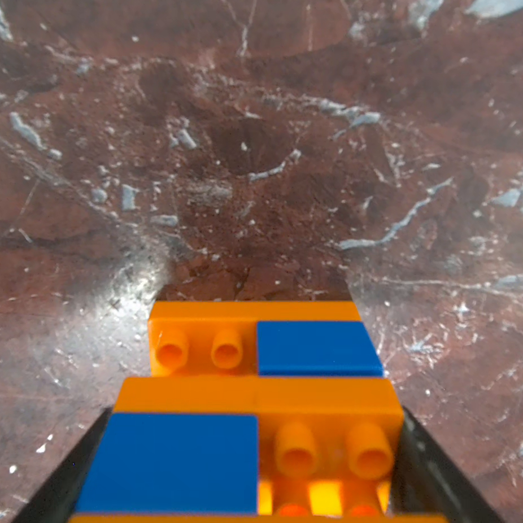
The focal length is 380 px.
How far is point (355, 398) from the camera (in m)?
0.087
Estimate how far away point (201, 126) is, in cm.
10.5
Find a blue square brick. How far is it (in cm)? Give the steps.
Location: (173, 464)
Endpoints: (92, 463), (258, 465)
Apparent size = √((258 − 92)² + (465 − 463)²) = 166 px
Actual size ≈ 3.2 cm
Depth = focal length × actual size / apparent size = 380 × 3.2 / 166 = 7.3 cm
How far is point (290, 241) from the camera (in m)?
0.116
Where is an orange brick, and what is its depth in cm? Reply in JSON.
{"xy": [203, 339], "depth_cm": 11.3}
